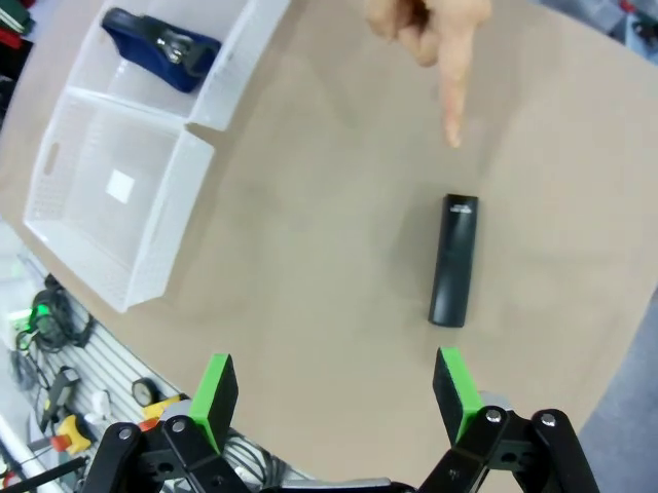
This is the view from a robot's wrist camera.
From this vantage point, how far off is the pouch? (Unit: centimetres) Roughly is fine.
~33 cm.
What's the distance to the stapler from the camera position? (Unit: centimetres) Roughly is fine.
~30 cm.
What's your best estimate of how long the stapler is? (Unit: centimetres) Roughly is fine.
~11 cm.
